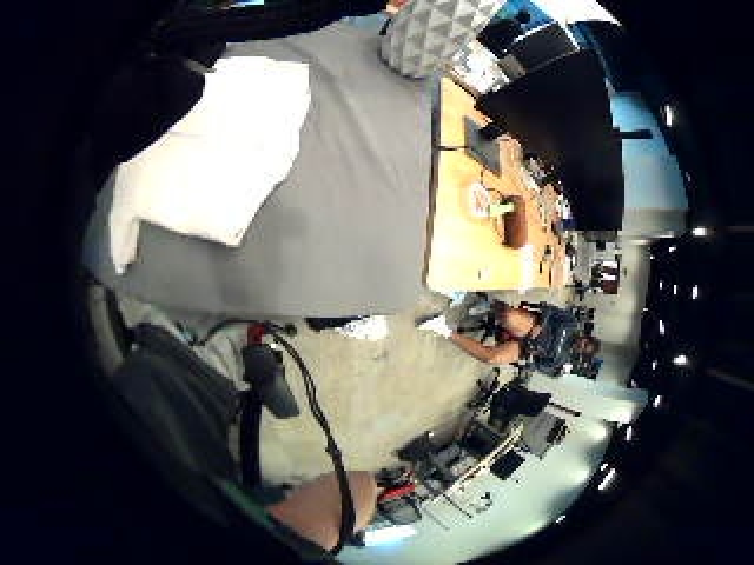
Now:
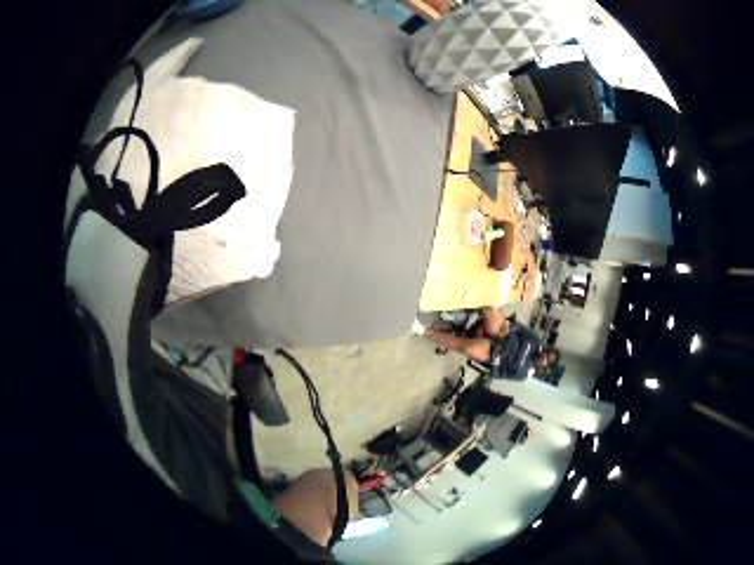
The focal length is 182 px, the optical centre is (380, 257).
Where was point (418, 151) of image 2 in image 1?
[400, 130]
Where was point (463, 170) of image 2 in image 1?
[456, 146]
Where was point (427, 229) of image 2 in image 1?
[420, 199]
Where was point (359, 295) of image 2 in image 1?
[354, 258]
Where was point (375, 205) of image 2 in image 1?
[362, 177]
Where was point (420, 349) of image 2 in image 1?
[449, 351]
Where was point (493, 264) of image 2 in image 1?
[509, 242]
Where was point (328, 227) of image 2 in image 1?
[320, 196]
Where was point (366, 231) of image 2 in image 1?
[356, 199]
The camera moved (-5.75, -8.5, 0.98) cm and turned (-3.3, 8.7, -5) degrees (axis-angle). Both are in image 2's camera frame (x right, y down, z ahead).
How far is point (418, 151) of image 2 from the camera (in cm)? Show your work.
In image 1: (400, 130)
Lens distortion: too large to triangulate
Estimated depth ≈ 32.2 cm
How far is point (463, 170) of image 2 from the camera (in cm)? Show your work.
In image 1: (456, 146)
Lens distortion: too large to triangulate
Estimated depth ≈ 46.1 cm
